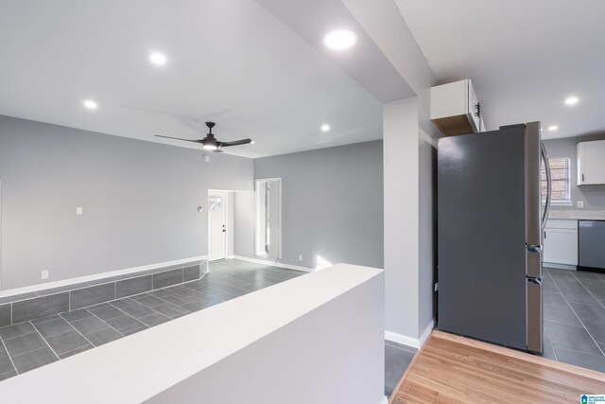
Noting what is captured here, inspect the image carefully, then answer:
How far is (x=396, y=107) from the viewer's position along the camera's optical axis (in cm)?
253

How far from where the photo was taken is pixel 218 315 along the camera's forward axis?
995mm

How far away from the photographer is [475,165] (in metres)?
2.57

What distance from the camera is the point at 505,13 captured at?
6.43 feet

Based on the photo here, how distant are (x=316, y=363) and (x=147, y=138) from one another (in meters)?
5.28

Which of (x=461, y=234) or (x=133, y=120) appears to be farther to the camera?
(x=133, y=120)

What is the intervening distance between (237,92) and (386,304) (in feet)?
8.80

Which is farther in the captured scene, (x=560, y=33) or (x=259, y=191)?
(x=259, y=191)

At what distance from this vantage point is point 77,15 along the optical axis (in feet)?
6.07

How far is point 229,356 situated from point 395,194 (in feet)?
7.01

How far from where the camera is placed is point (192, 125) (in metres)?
4.31

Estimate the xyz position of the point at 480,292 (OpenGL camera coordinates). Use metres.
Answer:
(1.64, -0.83, -2.54)

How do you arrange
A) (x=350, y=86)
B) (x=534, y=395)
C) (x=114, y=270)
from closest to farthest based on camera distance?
(x=534, y=395), (x=350, y=86), (x=114, y=270)

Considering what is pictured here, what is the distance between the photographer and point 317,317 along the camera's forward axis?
3.66ft

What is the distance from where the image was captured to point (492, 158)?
2492mm

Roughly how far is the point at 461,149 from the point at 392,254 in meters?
1.20

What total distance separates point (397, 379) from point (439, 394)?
0.28 meters

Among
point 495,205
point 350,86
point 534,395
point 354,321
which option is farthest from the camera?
point 350,86

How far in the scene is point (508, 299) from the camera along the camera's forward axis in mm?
2422

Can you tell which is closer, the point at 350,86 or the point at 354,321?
the point at 354,321

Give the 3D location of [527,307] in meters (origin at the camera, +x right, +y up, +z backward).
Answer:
(1.93, -0.90, -2.36)

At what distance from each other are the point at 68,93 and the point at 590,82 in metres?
5.83

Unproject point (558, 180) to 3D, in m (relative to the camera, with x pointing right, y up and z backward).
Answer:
(5.36, 0.46, -5.78)
